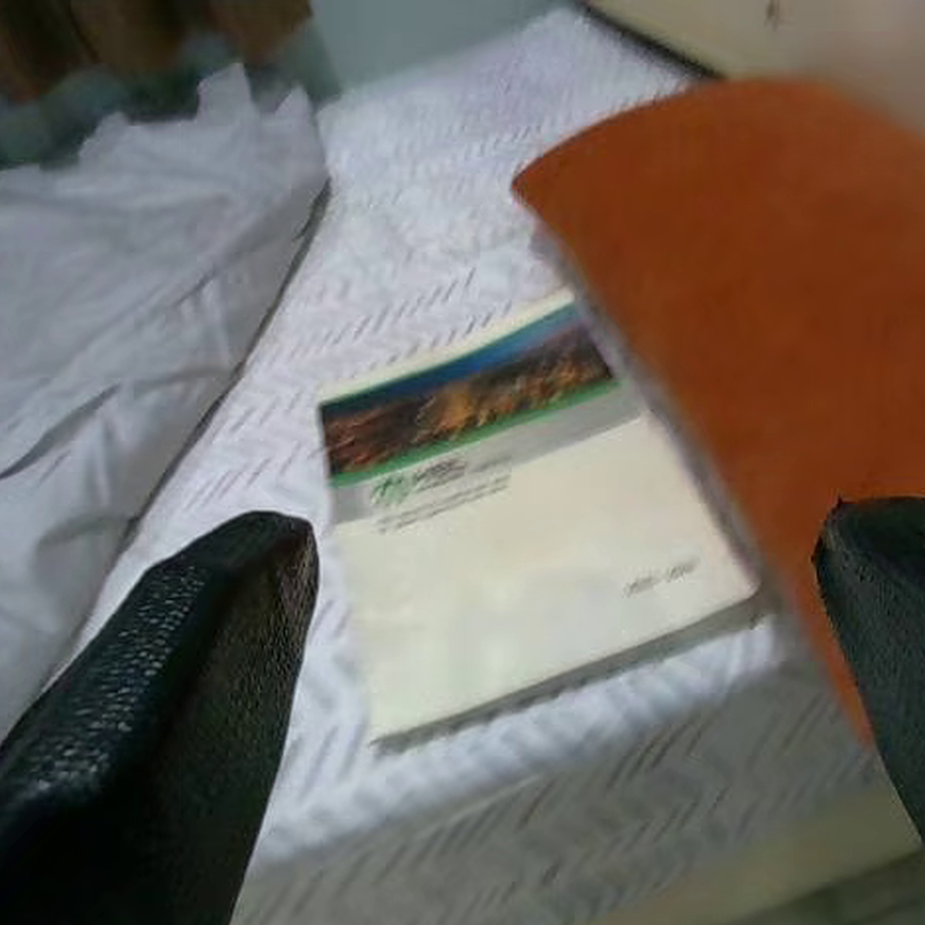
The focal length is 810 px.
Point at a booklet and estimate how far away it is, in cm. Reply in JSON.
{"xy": [532, 536], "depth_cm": 43.8}
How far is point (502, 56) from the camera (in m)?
0.98
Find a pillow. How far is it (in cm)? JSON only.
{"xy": [863, 319], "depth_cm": 34.9}
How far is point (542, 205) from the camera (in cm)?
57.8
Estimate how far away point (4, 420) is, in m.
0.61
